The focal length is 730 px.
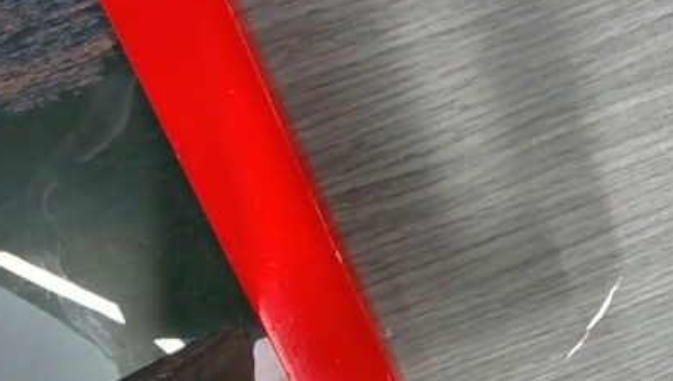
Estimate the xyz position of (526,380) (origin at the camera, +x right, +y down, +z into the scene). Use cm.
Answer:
(4.8, 4.8, 17.7)

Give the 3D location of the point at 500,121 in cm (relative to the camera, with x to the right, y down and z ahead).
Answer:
(3.7, -1.6, 16.3)

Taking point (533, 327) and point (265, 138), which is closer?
point (265, 138)

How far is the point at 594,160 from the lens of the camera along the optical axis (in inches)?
6.50

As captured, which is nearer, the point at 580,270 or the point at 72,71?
the point at 72,71

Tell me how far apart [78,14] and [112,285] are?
53 millimetres

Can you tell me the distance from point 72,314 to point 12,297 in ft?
0.04

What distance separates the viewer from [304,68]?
161 mm

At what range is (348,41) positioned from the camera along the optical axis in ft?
0.53

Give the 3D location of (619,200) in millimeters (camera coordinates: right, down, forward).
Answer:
(67, 2, 167)

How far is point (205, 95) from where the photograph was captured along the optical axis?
0.14 metres

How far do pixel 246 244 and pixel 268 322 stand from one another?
1.7 cm

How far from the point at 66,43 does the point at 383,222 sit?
71mm

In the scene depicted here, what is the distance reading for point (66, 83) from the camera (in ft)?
0.49

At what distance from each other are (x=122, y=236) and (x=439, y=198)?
6.7cm

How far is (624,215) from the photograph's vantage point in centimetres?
16.8

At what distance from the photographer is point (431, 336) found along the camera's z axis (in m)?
0.17

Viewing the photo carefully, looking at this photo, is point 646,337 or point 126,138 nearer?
point 126,138

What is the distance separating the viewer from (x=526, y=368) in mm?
177

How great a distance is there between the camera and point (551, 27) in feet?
0.52

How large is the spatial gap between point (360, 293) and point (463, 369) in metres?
0.04
